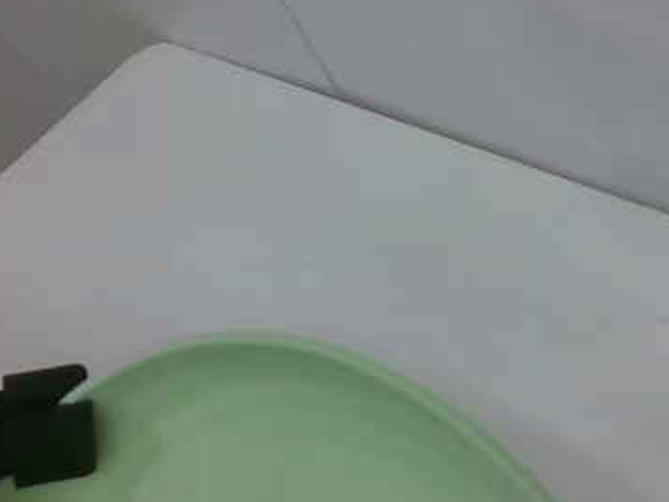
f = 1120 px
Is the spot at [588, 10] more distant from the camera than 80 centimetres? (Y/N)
N
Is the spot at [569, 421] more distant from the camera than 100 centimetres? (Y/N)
N
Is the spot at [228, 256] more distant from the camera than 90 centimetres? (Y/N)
N
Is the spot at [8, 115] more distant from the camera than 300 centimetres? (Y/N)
N
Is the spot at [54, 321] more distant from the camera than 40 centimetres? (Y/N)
Y
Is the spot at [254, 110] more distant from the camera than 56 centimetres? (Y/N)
Y
